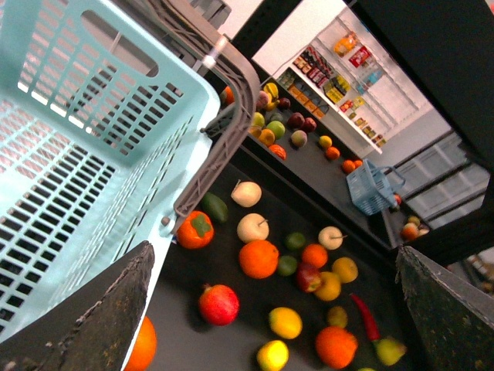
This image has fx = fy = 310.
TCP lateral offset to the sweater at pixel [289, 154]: No sweater in view.
pale teal basket (x, y): [93, 139]
